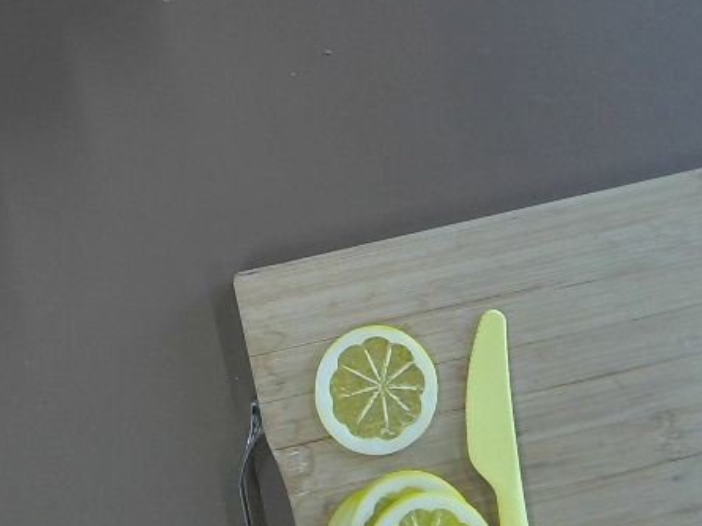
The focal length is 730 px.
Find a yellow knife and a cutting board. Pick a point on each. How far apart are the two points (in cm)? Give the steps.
Yellow knife: pixel (494, 435), depth ~ 34.6 cm
Cutting board: pixel (655, 275), depth ~ 36.2 cm
Difference across the image ~ 11.2 cm
Depth difference = 36.2 - 34.6 = 1.6 cm
Straight-line distance = sqrt(difference across the image**2 + depth difference**2) = sqrt(11.2**2 + 1.6**2) = 11.3 cm
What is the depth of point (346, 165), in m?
0.384
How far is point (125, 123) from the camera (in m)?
0.387
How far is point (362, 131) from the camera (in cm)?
38.6
